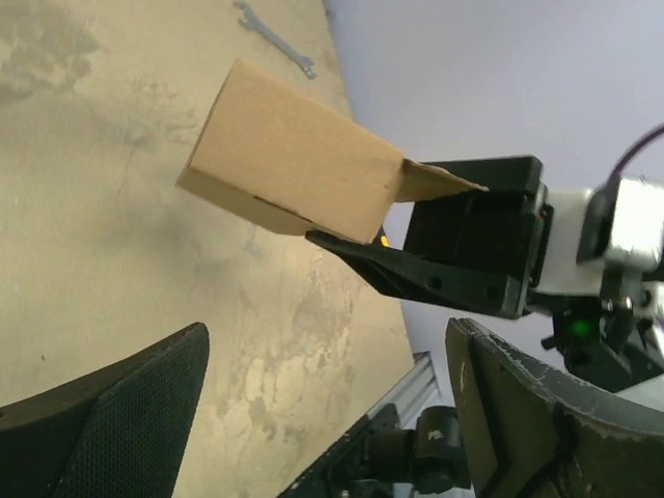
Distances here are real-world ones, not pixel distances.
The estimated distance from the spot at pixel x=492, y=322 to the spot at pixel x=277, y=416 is 46.3 cm.
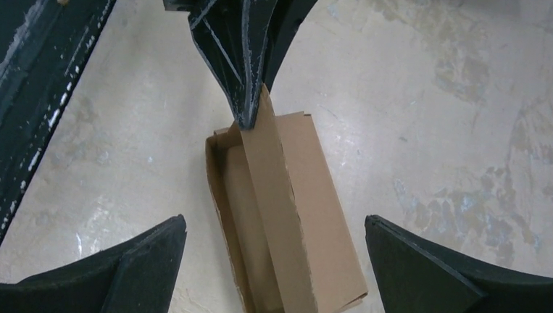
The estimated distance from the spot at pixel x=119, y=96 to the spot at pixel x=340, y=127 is 24.6 cm.
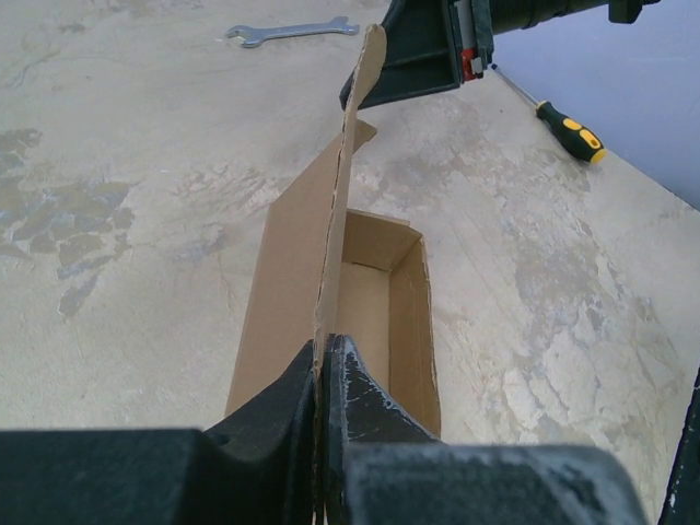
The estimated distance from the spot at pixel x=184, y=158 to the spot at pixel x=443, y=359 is 26.1 cm.
